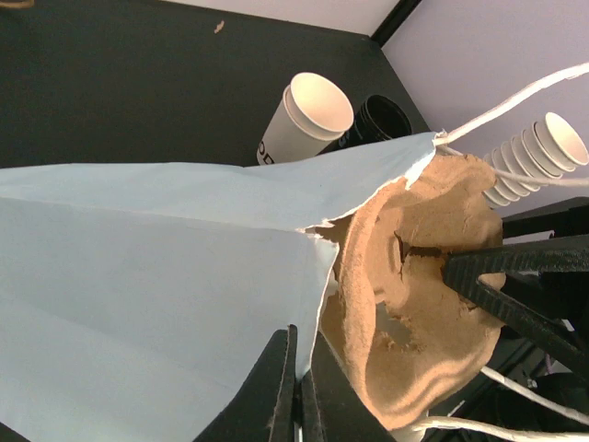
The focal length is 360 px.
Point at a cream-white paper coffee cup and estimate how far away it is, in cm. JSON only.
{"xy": [301, 123], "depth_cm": 41.0}
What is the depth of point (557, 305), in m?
0.191
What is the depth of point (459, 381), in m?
0.161
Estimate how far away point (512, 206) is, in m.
0.735
